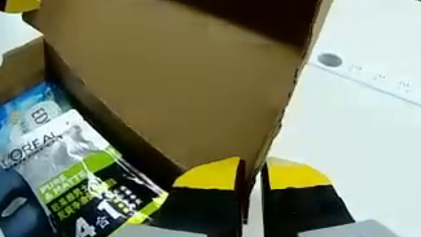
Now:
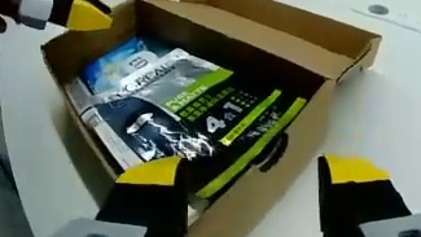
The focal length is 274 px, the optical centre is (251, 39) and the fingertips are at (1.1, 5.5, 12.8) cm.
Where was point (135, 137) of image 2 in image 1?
[7, 225]
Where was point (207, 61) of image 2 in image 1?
[98, 134]
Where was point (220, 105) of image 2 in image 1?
[95, 204]
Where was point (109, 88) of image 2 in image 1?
[6, 144]
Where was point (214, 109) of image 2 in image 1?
[87, 208]
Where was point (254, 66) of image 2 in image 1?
[138, 157]
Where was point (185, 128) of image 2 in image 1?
[54, 228]
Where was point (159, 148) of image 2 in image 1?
out of view
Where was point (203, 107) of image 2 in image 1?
[76, 202]
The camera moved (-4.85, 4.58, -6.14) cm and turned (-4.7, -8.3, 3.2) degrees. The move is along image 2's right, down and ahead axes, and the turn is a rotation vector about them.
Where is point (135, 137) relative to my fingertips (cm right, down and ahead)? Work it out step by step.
In image 1: (7, 225)
Lens distortion: too large to triangulate
Estimated depth ≈ 18.2 cm
Right of the camera ≈ -8.7 cm
Down from the camera ≈ 7.4 cm
From the fingertips = (right, down, depth) - fingertips = (-8.7, 7.4, 18.2) - (1.1, 5.5, 12.8) = (-9.8, 1.9, 5.4) cm
Is that point where the fingertips would close? no
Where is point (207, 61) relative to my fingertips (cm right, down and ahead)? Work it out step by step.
In image 1: (98, 134)
Lens distortion: too large to triangulate
Estimated depth ≈ 27.4 cm
Right of the camera = (x - centre x) * depth / focal length = (207 - 251) * 27.4 / 274 = -4.4 cm
Down from the camera = (y - centre y) * depth / focal length = (61 - 39) * 27.4 / 274 = 2.2 cm
From the fingertips = (right, down, depth) - fingertips = (-4.4, 2.2, 27.4) - (1.1, 5.5, 12.8) = (-5.5, -3.3, 14.6) cm
Is that point where the fingertips would close? no
